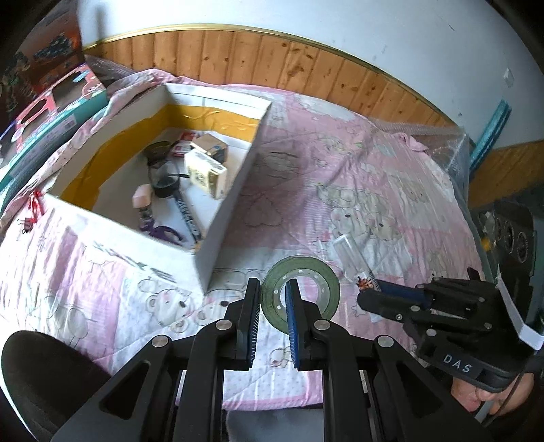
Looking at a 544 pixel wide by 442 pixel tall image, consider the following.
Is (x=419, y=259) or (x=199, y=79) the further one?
(x=199, y=79)

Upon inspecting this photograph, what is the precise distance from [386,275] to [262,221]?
0.784 ft

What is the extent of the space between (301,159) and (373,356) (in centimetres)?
42.6

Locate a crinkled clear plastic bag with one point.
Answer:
(442,143)

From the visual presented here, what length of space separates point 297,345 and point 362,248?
0.32 m

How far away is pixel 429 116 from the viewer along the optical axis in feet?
1.97

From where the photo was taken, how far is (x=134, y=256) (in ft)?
0.62

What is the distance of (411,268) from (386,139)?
535mm

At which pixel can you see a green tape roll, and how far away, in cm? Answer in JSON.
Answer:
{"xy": [320, 275], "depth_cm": 11.8}

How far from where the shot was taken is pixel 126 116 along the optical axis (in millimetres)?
241

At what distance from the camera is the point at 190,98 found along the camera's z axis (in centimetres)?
32.4

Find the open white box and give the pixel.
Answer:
[235, 190]

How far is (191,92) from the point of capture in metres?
0.31

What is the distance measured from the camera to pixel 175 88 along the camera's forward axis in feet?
1.00

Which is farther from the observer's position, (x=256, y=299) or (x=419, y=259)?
(x=419, y=259)

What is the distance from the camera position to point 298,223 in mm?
343

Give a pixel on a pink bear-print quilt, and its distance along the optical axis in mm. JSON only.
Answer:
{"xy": [357, 190], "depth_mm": 428}

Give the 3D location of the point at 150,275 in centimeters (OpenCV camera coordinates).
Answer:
(-16.0, 6.0, 23.7)

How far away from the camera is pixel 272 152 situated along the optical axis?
429 mm

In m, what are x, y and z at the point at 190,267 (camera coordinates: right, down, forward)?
(-0.070, 0.032, 0.169)
